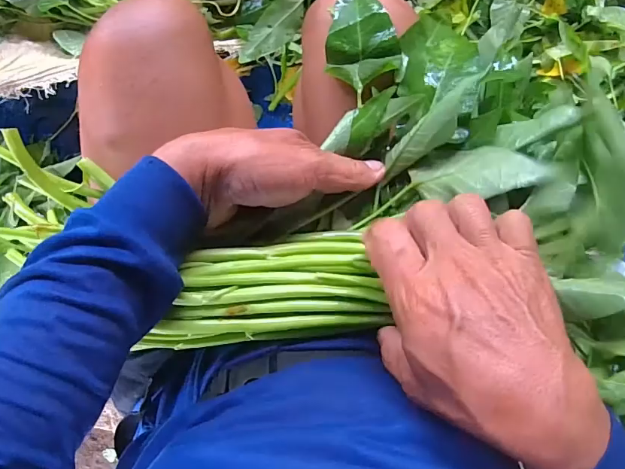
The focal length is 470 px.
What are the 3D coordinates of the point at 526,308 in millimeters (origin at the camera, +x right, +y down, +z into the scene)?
(112, 35, 221)

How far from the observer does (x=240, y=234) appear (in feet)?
1.131

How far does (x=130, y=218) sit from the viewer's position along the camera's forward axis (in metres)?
0.248

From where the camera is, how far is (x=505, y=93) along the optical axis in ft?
1.152

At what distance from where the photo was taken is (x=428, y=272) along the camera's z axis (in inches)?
9.58

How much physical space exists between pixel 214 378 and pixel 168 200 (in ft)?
0.458

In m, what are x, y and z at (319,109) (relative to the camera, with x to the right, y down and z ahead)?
(0.006, -0.106, 0.385)

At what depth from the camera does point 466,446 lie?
0.245 m

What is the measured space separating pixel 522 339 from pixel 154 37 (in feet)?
0.999

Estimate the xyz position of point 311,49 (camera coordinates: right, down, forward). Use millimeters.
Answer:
(0, -162, 383)

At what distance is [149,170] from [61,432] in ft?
0.525

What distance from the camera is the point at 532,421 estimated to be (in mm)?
194

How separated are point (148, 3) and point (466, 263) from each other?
294 millimetres

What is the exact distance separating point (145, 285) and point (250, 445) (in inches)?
4.38

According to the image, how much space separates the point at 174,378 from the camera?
361mm

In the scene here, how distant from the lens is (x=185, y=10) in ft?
1.052

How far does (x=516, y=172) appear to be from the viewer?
0.289m

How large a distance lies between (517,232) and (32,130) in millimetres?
728
